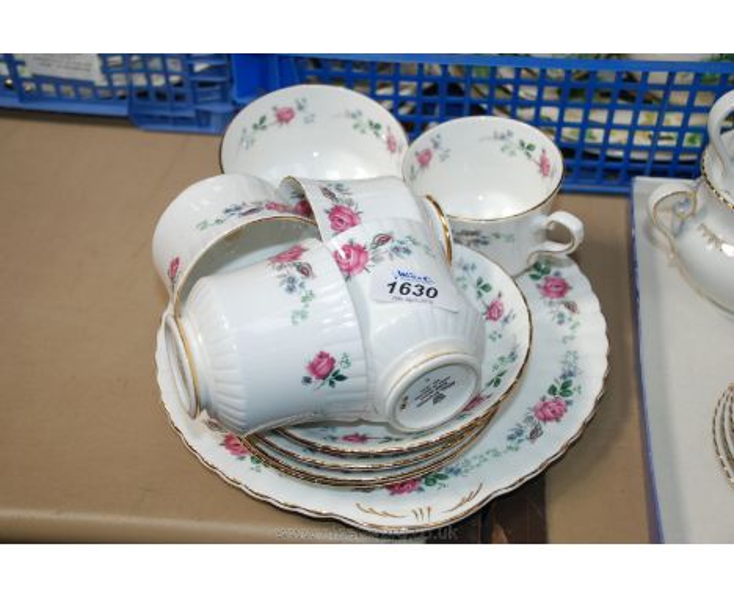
Measured across, the bone china teacup at x=494, y=187 comes to 76 millimeters.
A string stretched from the floral plate at x=485, y=463 to the bone china teacup at x=494, y=187 would measure 193 millimeters.
Out of the bone china teacup at x=494, y=187 and the floral plate at x=485, y=463, closest to the camera is the floral plate.
